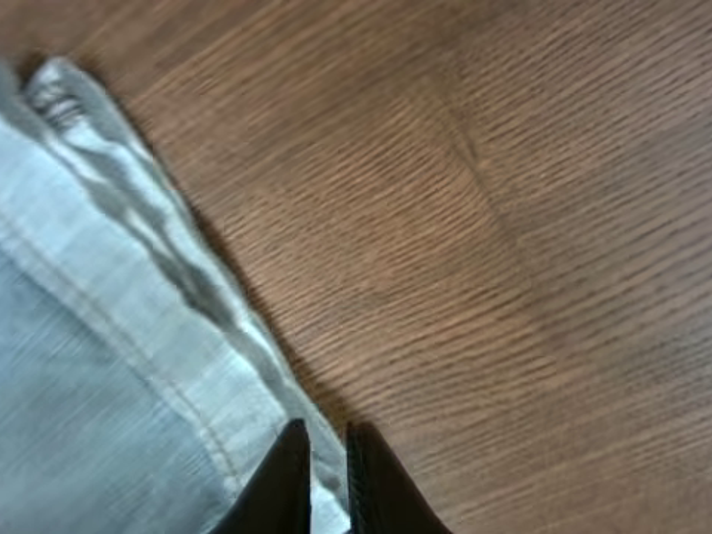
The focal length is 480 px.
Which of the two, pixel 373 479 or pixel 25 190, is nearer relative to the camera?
pixel 373 479

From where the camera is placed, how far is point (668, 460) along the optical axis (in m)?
0.151

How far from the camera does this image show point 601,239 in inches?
5.68

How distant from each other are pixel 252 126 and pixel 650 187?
0.120 meters

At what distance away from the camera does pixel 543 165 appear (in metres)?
0.143

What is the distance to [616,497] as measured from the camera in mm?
155

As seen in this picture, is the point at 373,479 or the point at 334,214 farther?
the point at 334,214

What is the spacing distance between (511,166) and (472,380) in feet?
0.222

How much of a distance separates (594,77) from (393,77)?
0.186 feet

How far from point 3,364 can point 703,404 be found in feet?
0.808

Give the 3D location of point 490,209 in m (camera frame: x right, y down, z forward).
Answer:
(0.040, -0.017, 0.147)

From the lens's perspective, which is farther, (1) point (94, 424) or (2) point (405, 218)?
(1) point (94, 424)

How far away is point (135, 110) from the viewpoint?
6.16 inches

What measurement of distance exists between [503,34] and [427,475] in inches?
5.52

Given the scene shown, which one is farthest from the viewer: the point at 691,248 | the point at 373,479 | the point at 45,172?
the point at 45,172

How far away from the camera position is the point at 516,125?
14.3 centimetres

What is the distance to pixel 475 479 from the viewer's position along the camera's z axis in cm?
16.1

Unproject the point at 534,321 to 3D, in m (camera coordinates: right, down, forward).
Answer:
(0.055, 0.017, 0.150)

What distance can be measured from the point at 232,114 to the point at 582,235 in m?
0.114

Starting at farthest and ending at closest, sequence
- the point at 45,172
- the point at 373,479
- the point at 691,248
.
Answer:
the point at 45,172, the point at 691,248, the point at 373,479

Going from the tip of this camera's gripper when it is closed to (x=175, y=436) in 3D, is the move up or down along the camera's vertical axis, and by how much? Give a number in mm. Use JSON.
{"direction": "down", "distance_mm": 29}

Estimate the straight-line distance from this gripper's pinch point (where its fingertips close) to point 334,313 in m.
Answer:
0.066

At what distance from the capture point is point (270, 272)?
15.9cm

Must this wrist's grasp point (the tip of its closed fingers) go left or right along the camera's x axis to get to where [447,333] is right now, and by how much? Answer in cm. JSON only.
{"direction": "right", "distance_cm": 3.3}

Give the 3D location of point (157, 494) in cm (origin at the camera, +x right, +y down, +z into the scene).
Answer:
(-7.7, 8.8, 18.2)

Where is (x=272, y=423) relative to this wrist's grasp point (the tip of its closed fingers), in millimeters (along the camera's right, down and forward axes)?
(-26, 20, 73)

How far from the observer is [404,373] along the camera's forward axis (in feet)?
0.519
